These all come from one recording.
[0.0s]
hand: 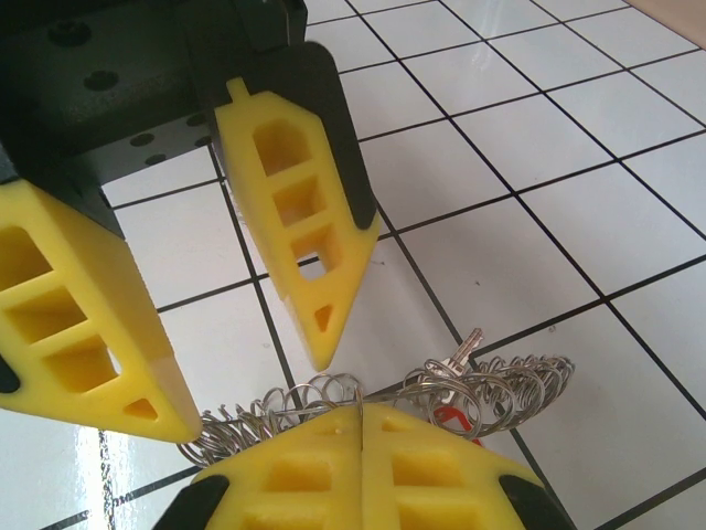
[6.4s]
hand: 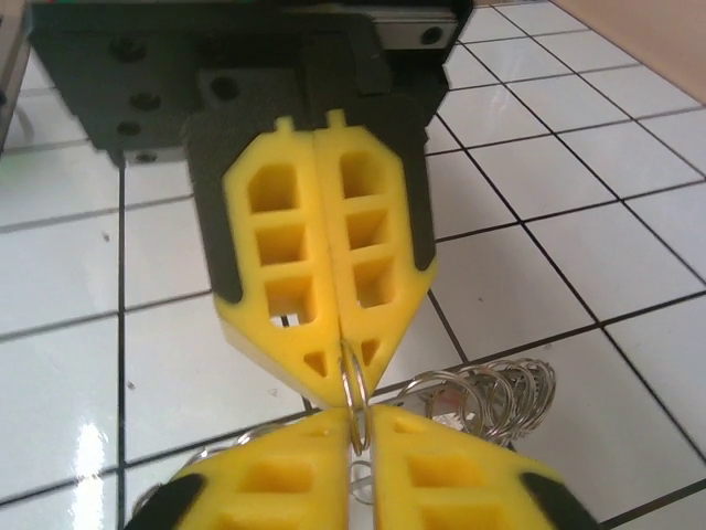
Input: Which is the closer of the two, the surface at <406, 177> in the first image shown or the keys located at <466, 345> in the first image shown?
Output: the keys located at <466, 345> in the first image shown
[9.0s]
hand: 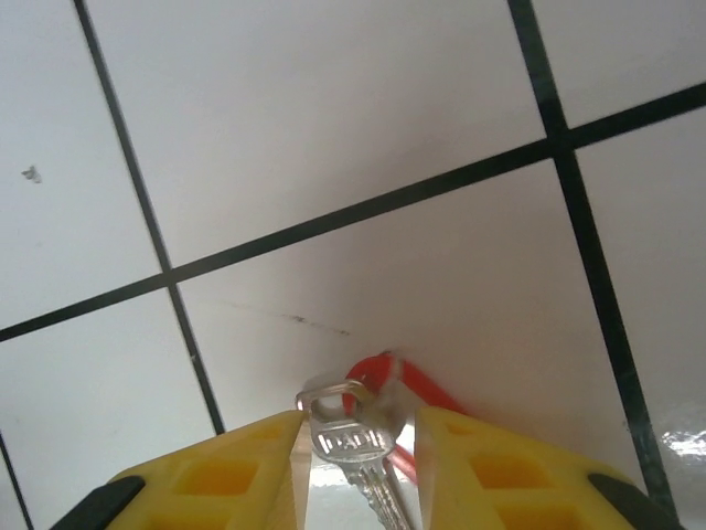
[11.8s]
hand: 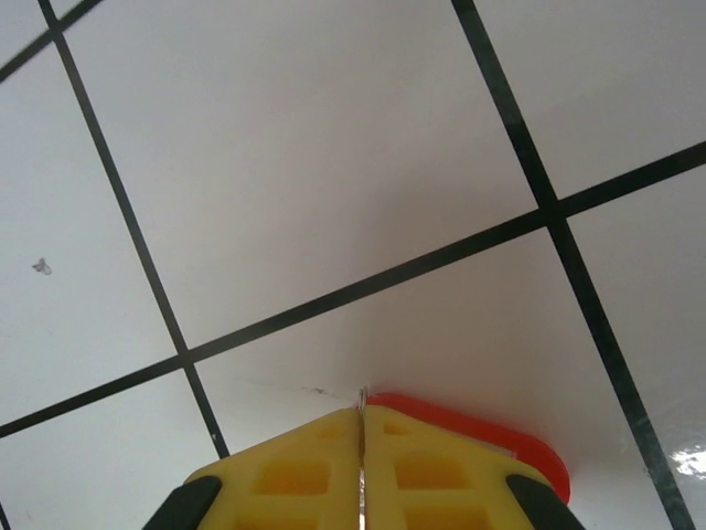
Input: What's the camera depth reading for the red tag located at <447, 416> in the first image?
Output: 23.0 centimetres
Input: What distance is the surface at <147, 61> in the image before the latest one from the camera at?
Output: 11.0 centimetres
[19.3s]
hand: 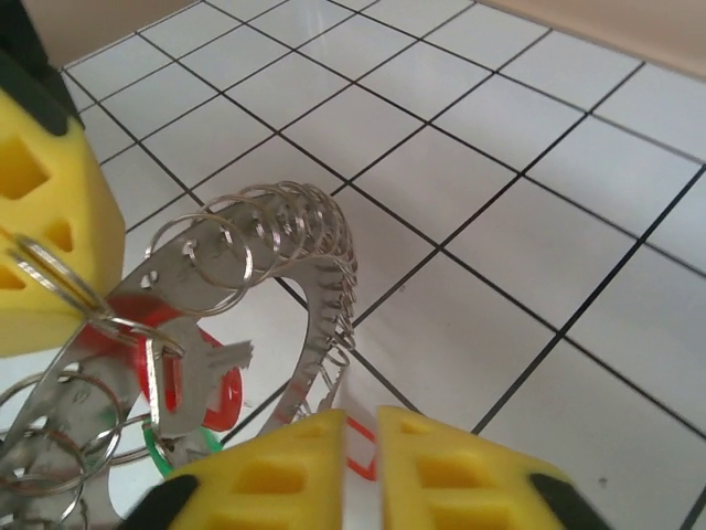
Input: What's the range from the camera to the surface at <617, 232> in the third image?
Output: 8.0 centimetres
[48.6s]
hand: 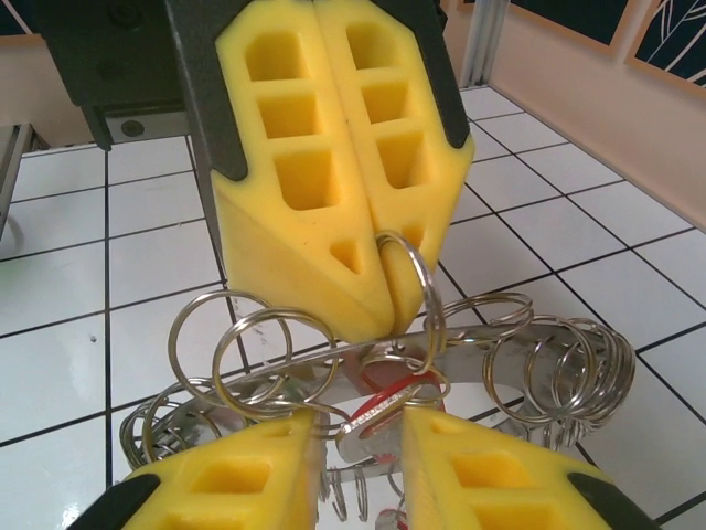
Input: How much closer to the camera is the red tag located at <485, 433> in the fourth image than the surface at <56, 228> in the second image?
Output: 22.6 centimetres
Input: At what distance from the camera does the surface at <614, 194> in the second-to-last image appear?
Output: 33.1 centimetres
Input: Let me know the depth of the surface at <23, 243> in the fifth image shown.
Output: 7.8 centimetres
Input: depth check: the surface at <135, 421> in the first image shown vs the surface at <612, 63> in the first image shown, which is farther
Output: the surface at <612, 63> in the first image shown
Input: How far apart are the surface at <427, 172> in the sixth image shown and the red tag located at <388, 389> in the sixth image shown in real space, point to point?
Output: 4.5 centimetres
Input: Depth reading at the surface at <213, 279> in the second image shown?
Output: 8.6 centimetres
